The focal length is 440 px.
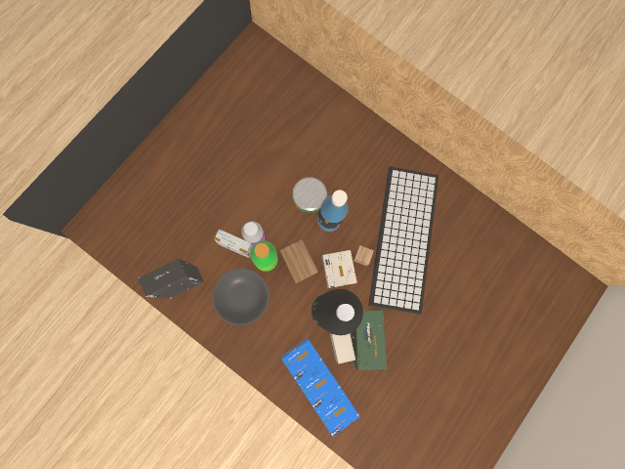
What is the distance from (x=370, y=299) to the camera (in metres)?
1.07

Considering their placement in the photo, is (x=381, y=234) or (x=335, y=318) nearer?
(x=335, y=318)

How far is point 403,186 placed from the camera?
1.12m

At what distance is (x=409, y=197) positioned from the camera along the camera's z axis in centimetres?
111.2

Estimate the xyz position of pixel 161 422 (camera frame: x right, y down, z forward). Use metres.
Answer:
(-0.584, 0.727, 1.699)

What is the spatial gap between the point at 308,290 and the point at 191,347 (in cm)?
87.9

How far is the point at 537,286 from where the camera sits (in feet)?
3.64

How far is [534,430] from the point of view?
3.269 ft

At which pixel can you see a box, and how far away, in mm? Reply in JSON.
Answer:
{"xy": [233, 243], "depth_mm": 997}

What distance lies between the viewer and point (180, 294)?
1.06 m

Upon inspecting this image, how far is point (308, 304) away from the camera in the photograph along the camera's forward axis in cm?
107.1

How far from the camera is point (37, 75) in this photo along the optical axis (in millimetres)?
1899

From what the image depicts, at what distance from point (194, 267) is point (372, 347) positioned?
17.77 inches

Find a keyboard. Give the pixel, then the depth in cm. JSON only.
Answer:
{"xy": [403, 240], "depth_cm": 109.3}

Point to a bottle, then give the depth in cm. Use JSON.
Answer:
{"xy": [264, 255], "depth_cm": 90.3}

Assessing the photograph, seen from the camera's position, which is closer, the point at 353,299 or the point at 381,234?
the point at 353,299

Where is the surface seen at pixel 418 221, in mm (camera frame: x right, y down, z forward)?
(266, -33, 1103)

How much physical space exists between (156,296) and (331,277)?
397mm

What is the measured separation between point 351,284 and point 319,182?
26.5cm

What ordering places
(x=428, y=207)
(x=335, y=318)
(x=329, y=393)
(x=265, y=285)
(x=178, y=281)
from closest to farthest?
(x=335, y=318) → (x=178, y=281) → (x=329, y=393) → (x=265, y=285) → (x=428, y=207)
